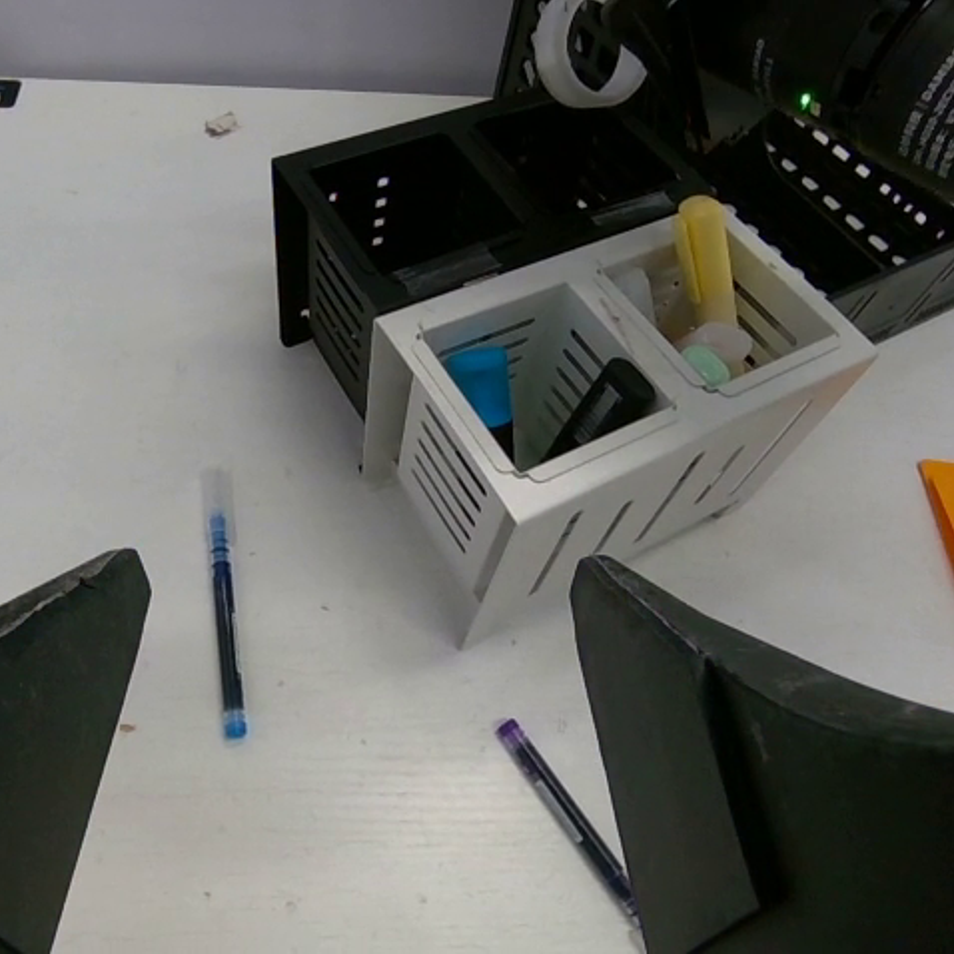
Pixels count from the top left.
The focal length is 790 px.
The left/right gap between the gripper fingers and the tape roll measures 3.2 inches right.
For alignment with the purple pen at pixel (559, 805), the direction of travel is right.
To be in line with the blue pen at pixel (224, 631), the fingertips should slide 2.8 inches left.
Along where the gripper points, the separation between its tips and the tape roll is 10.9 inches.
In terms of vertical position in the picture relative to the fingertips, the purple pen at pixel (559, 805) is further down.
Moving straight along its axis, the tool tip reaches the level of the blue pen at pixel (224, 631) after 3.9 inches.
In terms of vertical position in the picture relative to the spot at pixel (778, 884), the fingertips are further up.
